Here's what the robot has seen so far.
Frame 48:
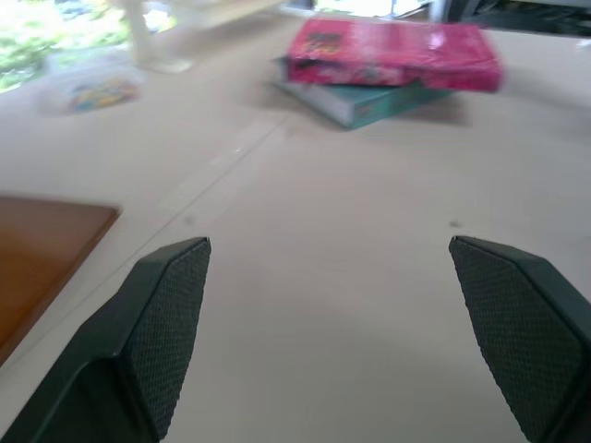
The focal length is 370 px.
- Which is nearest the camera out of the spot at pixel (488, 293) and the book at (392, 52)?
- The spot at pixel (488, 293)
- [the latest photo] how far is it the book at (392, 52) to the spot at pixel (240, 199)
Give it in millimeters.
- 250 millimeters
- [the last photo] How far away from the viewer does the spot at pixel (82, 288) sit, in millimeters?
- 240 millimeters
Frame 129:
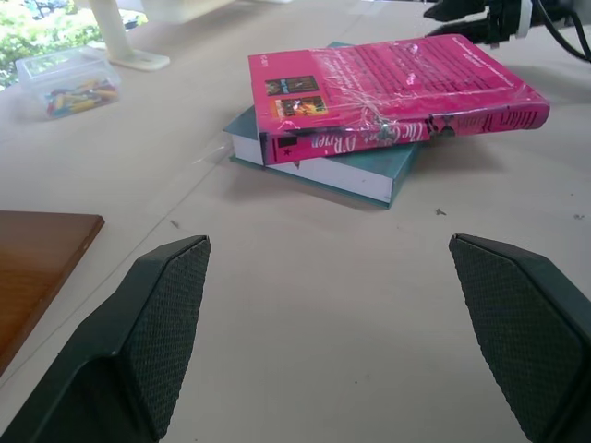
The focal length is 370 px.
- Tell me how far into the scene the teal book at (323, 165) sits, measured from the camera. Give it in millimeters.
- 294 millimeters
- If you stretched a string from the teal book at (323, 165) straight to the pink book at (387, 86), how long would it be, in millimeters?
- 90 millimeters
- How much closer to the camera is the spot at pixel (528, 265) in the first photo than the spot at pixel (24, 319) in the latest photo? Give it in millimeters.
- 148 millimeters
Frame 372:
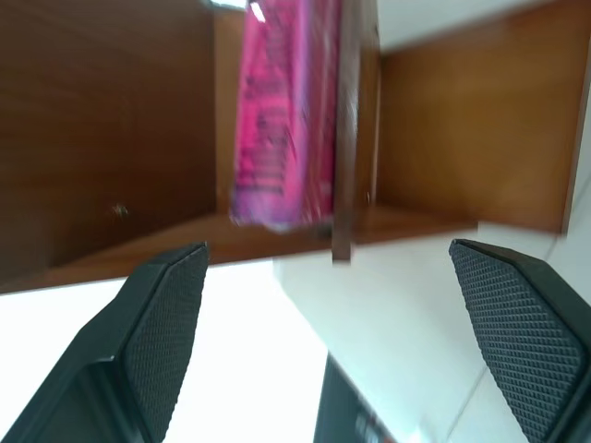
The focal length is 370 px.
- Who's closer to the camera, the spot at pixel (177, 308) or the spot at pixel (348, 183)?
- The spot at pixel (177, 308)
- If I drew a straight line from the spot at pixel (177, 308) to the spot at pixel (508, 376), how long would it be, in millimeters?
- 73 millimeters
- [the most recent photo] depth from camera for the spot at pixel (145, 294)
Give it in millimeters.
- 69 millimeters
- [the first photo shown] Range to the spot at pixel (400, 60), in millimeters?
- 384 millimeters
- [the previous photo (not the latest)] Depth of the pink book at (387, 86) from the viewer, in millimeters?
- 308 millimeters
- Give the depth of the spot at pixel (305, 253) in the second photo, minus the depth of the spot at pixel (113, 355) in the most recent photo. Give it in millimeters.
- 198 millimeters
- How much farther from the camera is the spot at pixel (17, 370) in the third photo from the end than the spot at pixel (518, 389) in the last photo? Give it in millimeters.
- 124 millimeters
